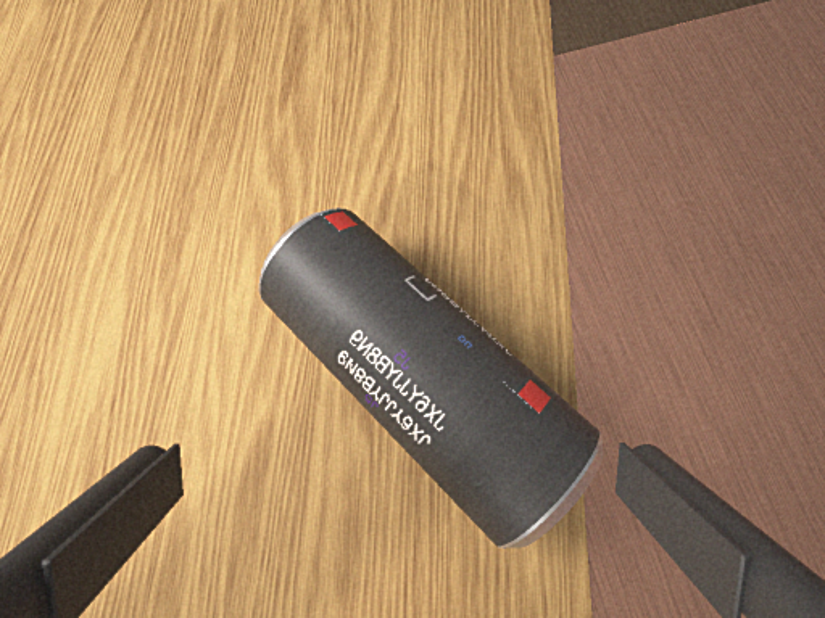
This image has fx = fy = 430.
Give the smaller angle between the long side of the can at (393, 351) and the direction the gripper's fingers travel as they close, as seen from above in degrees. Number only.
45

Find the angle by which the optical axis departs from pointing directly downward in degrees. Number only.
18

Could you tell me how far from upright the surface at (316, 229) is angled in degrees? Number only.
74

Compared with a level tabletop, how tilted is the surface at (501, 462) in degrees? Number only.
15

